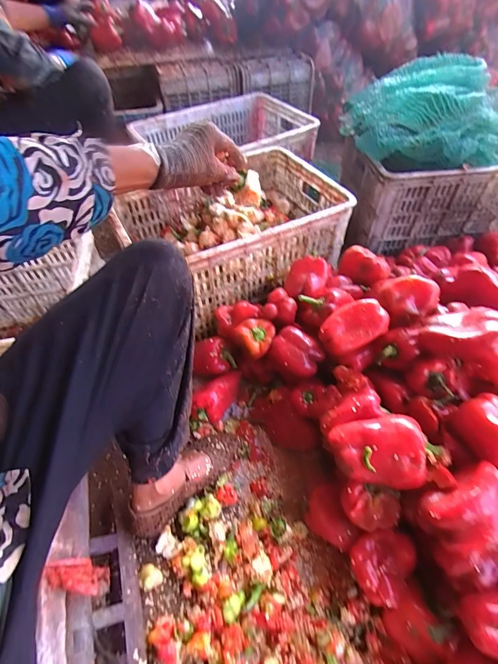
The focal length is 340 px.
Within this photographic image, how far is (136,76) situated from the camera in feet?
4.32

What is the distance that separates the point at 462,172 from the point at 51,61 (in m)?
1.10

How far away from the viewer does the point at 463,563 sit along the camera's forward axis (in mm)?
433

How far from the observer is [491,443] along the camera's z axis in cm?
46.4

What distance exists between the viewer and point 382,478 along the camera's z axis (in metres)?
0.49

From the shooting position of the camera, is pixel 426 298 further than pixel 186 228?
No

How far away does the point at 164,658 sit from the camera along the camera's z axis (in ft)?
1.61

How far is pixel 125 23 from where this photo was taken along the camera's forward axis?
1.26 metres

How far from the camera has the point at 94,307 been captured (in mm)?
398

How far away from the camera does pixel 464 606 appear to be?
42.3 centimetres

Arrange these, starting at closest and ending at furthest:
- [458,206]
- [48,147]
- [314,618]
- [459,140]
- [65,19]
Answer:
[48,147] → [314,618] → [459,140] → [458,206] → [65,19]

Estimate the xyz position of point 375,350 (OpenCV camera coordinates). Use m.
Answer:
(0.236, 0.034, 0.625)

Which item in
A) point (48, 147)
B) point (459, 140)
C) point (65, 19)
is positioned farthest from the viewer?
point (65, 19)

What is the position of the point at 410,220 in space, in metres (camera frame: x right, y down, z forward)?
(0.444, -0.306, 0.927)

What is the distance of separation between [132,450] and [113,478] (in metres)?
0.23

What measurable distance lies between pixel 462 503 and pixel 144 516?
1.545 ft

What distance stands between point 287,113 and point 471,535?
1.18 metres

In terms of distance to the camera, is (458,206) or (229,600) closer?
(229,600)

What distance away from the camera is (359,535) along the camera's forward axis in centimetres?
52.5

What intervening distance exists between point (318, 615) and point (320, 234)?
713mm

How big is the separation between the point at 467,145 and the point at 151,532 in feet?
3.51

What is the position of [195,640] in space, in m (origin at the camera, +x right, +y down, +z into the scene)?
(-0.080, 0.464, 0.506)

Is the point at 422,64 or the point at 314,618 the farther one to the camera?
the point at 422,64
